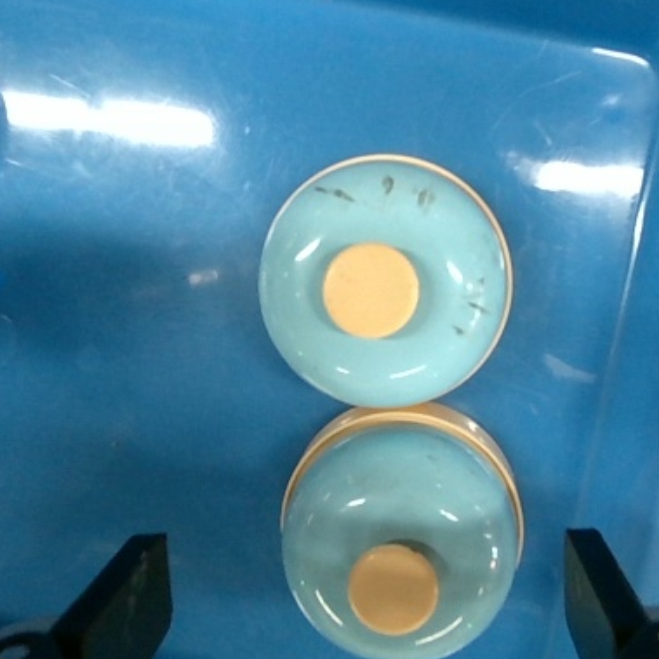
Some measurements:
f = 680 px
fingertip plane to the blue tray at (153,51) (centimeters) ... 3
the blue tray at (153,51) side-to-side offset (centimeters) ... left 6
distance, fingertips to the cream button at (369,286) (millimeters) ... 67
